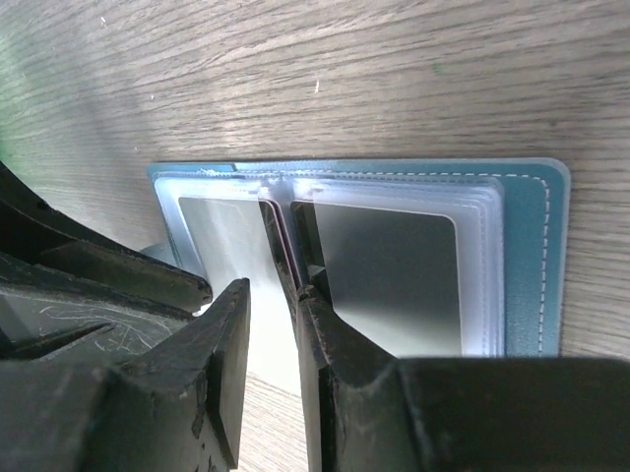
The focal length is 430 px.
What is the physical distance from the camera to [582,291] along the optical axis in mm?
105

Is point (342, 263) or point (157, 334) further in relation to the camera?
point (157, 334)

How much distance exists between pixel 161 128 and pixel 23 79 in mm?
120

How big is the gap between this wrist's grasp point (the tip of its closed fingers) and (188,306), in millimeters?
52

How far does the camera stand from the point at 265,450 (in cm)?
25.3

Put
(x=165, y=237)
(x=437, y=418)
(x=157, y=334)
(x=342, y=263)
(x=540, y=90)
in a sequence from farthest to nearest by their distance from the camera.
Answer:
(x=165, y=237) → (x=157, y=334) → (x=342, y=263) → (x=540, y=90) → (x=437, y=418)

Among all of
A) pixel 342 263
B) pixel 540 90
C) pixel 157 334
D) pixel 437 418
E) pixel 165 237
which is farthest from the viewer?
pixel 165 237

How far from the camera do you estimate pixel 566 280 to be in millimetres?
106

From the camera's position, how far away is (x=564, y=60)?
87mm

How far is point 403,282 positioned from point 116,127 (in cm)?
14.6

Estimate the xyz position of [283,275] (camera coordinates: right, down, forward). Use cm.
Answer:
(-1.2, 1.5, 15.8)

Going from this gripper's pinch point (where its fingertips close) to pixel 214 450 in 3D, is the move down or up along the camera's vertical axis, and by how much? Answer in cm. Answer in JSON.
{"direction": "down", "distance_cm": 1.8}

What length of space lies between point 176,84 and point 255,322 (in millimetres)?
102

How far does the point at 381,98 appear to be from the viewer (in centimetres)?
11.2

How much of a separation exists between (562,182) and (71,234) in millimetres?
170

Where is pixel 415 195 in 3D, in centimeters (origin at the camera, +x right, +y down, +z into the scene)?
(2.6, -1.1, 11.5)

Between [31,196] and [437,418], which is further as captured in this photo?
[31,196]

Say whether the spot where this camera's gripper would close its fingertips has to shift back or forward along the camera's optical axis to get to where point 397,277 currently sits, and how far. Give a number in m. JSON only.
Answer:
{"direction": "back", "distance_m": 0.019}

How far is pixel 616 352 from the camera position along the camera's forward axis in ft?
0.351

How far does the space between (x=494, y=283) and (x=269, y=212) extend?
0.074 metres

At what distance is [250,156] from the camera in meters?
0.148

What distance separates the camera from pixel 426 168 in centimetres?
11.2

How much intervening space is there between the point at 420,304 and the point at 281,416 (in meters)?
0.129

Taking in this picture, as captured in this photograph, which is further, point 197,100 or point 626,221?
point 197,100

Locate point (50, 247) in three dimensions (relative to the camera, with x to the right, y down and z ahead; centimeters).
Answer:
(-10.8, 0.5, 16.4)

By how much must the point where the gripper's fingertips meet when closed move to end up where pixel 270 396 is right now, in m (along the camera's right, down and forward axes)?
(-0.008, 0.064, 0.070)

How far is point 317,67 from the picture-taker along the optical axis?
118 mm
